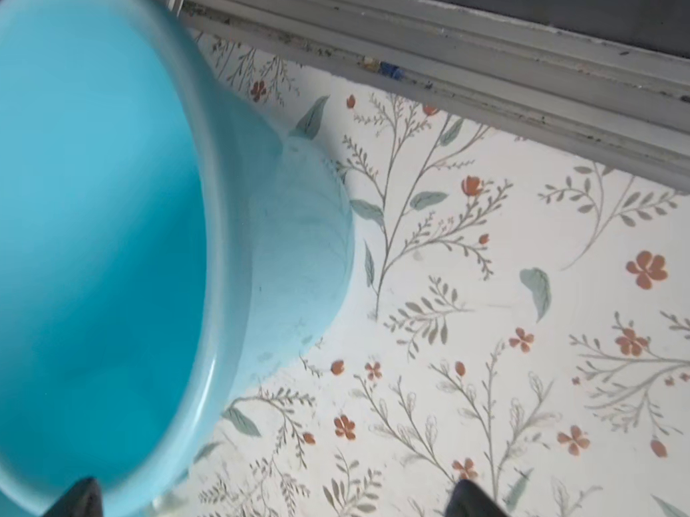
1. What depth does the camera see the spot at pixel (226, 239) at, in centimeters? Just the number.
13.8
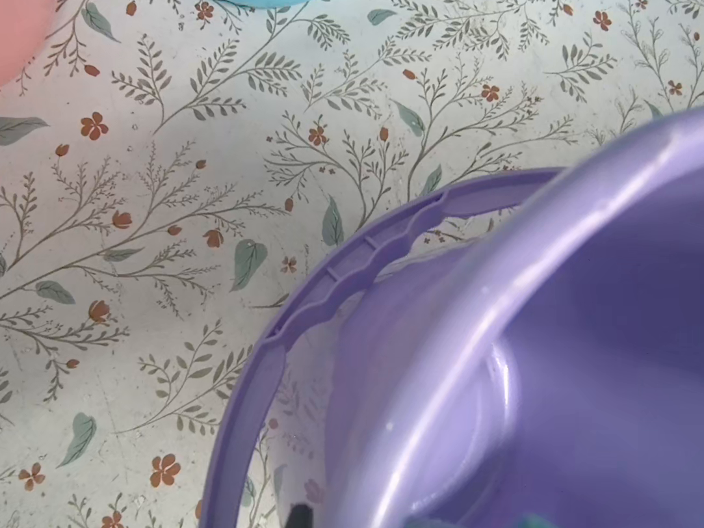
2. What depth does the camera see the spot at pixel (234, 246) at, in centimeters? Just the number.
27.1
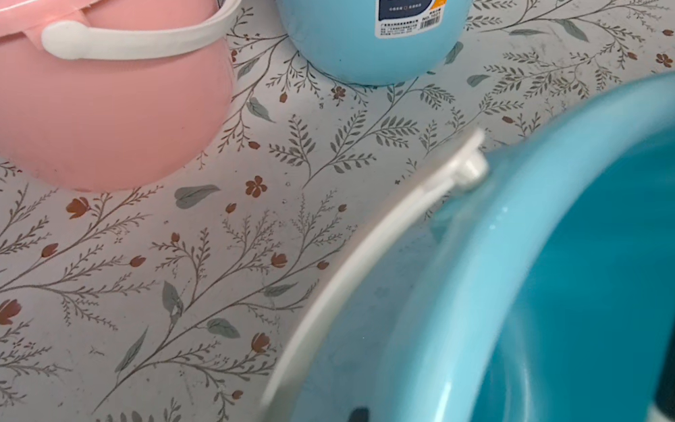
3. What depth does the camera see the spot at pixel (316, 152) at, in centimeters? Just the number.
36.9
